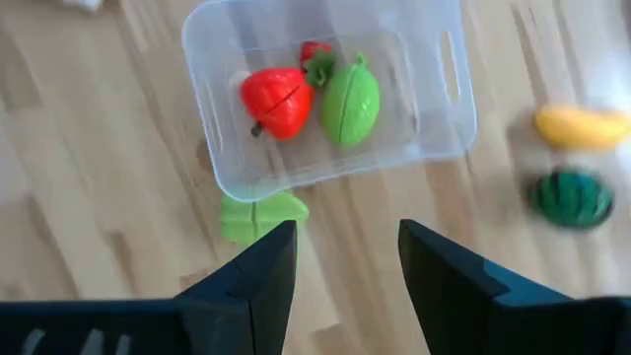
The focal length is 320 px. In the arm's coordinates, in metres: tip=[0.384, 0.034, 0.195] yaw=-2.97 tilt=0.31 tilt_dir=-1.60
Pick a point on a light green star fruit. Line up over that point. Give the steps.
Light green star fruit: pixel (258, 217)
Going straight down, the gripper lands at: (317, 188)
Error right in the picture ≈ -0.053 m
Error up in the picture ≈ -0.023 m
Picture right, in the arm's axes = (cos(yaw), sin(yaw)) = (cos(-2.97), sin(-2.97)) = (-0.985, -0.171)
Picture up, in the arm's axes = (-sin(yaw), cos(yaw)) = (0.171, -0.985)
Move = error right × picture right + error up × picture up = -0.053 × (-0.985, -0.171) + (-0.023) × (0.171, -0.985) = (0.048, 0.032) m
Goal = tip + move = (0.384, 0.034) + (0.048, 0.032) = (0.432, 0.066) m
Length of the move = √(0.048² + 0.032²) = 0.058 m
Lined up to begin with (within 0.02 m)? 0.058 ≥ 0.02, so no
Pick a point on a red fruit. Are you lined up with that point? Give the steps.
Red fruit: pixel (276, 102)
Going straight down, the gripper lands at: (317, 188)
Error right in the picture ≈ -0.036 m
Error up in the picture ≈ 0.073 m
Picture right, in the arm's axes = (cos(yaw), sin(yaw)) = (cos(-2.97), sin(-2.97)) = (-0.985, -0.171)
Picture up, in the arm's axes = (-sin(yaw), cos(yaw)) = (0.171, -0.985)
Move = error right × picture right + error up × picture up = -0.036 × (-0.985, -0.171) + 0.073 × (0.171, -0.985) = (0.048, -0.066) m
Goal = tip + move = (0.384, 0.034) + (0.048, -0.066) = (0.432, -0.032) m
Length of the move = √(0.048² + (-0.066)²) = 0.082 m
Lined up (within 0.02 m)? 0.082 ≥ 0.02, so no
